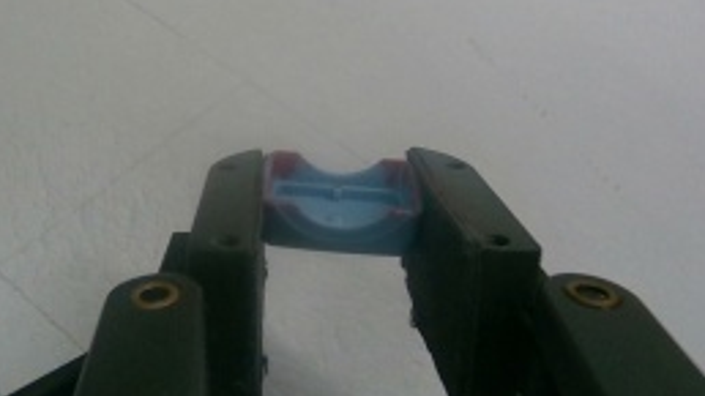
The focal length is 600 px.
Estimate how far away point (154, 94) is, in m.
0.175
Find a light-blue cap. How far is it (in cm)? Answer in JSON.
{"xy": [340, 208], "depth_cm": 8.3}
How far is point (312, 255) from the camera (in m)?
0.151
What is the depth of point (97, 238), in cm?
14.1
